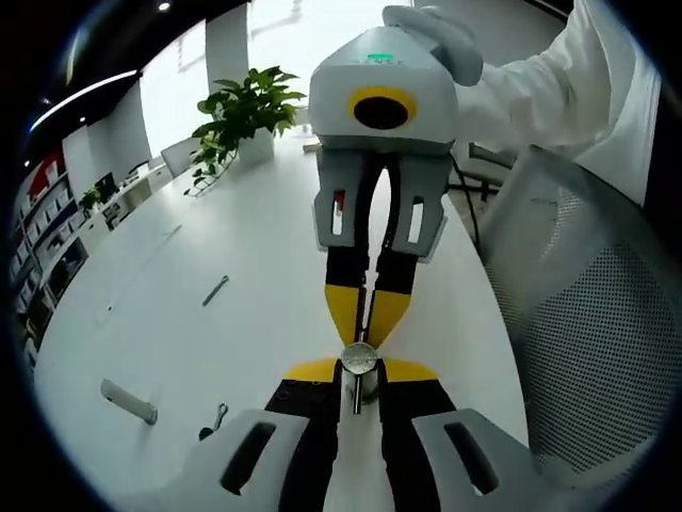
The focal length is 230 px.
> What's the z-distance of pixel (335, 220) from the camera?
5.2 inches
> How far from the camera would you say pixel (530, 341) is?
7.1 inches
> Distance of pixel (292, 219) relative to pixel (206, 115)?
120.7 inches
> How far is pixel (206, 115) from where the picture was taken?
78.4 inches
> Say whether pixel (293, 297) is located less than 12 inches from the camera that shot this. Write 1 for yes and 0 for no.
1
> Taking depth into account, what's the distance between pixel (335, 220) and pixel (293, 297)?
5.1 inches
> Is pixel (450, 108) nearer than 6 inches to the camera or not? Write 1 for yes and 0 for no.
1
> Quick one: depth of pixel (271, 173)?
22.6 inches
